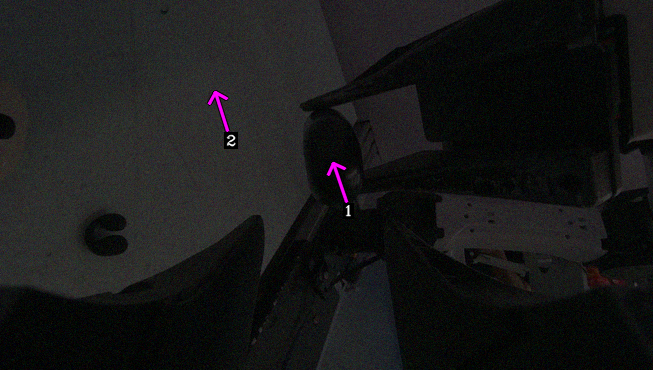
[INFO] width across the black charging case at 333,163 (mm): 24
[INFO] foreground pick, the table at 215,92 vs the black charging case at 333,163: black charging case
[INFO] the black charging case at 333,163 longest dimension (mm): 45
